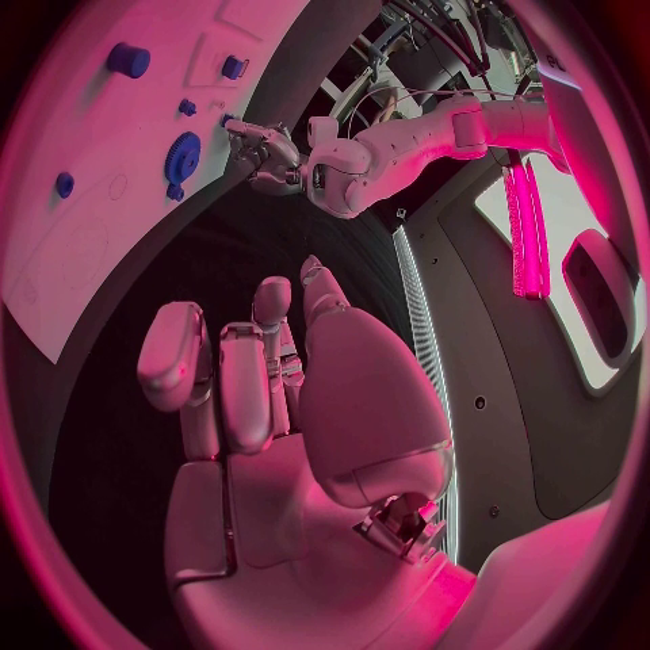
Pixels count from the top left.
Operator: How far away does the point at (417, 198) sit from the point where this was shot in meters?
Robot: That's 2.43 m.
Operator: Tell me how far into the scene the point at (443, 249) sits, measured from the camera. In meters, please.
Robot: The camera is 1.81 m from the point at (443, 249).
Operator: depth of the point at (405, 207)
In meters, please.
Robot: 2.60 m from the camera.
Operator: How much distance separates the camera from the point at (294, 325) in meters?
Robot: Approximately 0.71 m.
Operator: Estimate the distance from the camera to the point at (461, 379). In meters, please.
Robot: Maybe 1.19 m.
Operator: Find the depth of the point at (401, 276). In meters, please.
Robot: Roughly 2.21 m.
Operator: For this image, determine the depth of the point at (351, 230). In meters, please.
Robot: Looks like 1.67 m.
